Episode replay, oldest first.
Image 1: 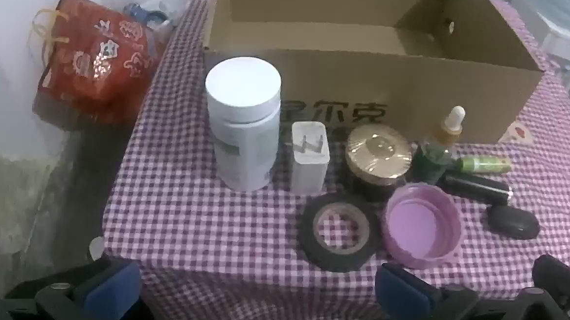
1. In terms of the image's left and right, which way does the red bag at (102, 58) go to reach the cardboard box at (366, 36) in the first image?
Right
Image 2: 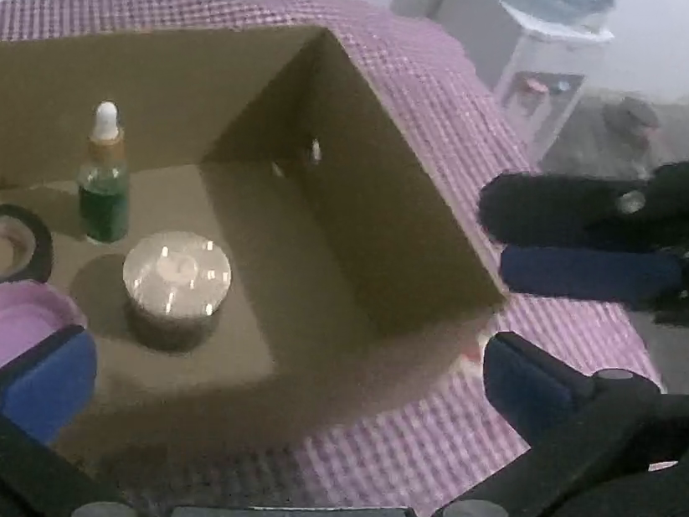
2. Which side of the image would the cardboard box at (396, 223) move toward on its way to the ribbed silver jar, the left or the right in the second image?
Left
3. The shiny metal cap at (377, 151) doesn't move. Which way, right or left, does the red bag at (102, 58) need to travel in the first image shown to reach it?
Right
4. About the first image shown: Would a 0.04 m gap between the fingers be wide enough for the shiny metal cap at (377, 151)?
No
